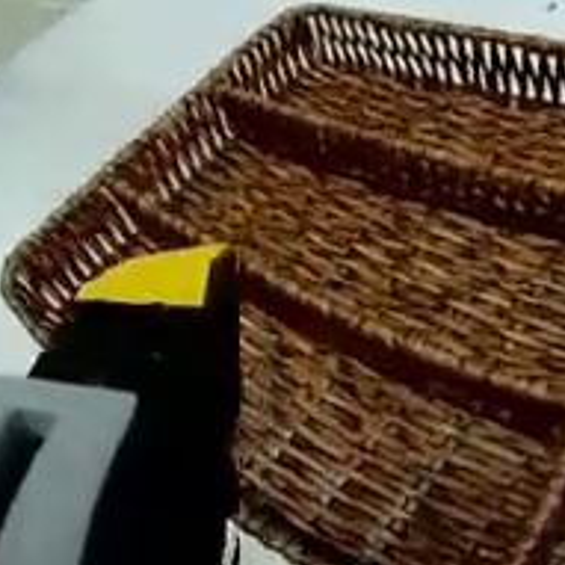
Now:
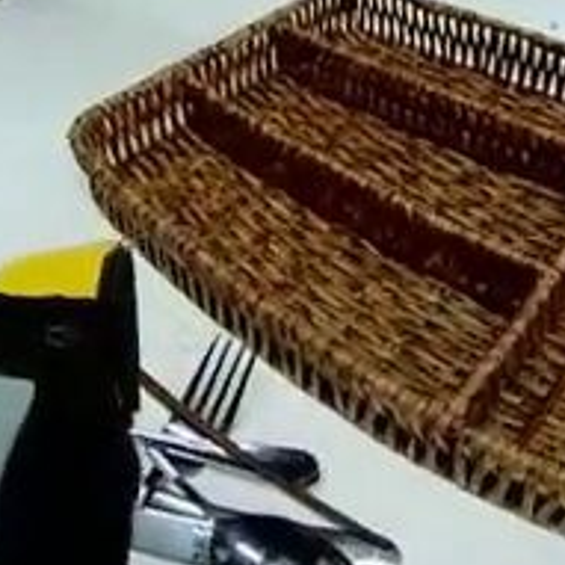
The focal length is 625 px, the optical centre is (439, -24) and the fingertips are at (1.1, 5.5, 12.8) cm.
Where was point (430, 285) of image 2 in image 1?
[443, 412]
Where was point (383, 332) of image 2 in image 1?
[393, 483]
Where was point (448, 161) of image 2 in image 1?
[446, 228]
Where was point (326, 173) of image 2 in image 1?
[284, 295]
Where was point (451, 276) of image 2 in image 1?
[465, 402]
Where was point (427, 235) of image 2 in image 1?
[421, 366]
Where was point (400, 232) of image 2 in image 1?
[391, 358]
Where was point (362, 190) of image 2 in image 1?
[330, 319]
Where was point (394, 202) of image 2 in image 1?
[370, 333]
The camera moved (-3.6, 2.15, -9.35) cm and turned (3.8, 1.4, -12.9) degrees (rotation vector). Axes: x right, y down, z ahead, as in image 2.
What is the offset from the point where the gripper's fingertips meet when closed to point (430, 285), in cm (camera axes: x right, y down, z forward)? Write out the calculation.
Same point in image 1: (443, 412)
Lens distortion: too large to triangulate
Depth by eye ≈ 27.2 cm
Right of the camera ≈ -0.5 cm
Down from the camera ≈ 14.8 cm
From the fingertips = (right, down, depth) − fingertips = (-0.5, 14.8, 27.2) − (1.1, 5.5, 12.8) = (-1.6, 9.3, 14.4) cm
Between the fingers? no
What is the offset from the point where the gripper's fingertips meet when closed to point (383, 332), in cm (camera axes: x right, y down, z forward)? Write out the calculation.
Same point in image 1: (393, 483)
Lens distortion: too large to triangulate
Depth by eye ≈ 24.6 cm
Right of the camera ≈ -2.5 cm
Down from the camera ≈ 16.0 cm
From the fingertips = (right, down, depth) − fingertips = (-2.5, 16.0, 24.6) − (1.1, 5.5, 12.8) = (-3.6, 10.5, 11.8) cm
Between the fingers? no
